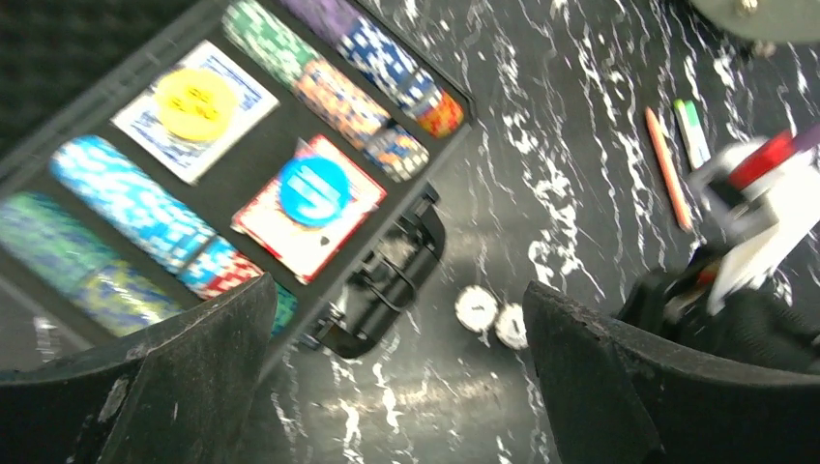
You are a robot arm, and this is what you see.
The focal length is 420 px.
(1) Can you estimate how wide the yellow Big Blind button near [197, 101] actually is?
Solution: About 4.9 cm across.
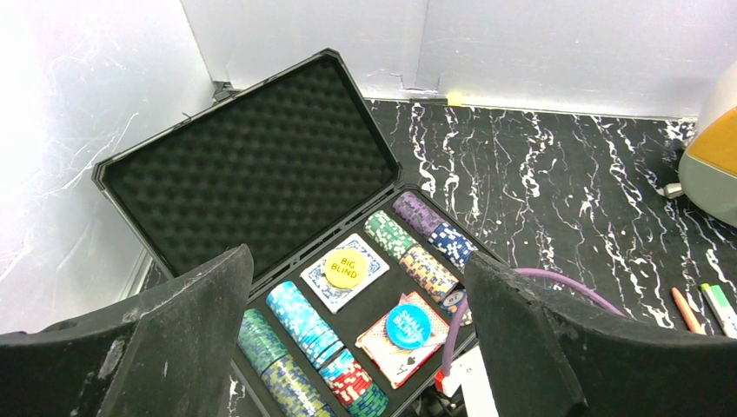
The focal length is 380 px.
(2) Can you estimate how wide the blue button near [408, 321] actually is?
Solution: About 4.9 cm across.
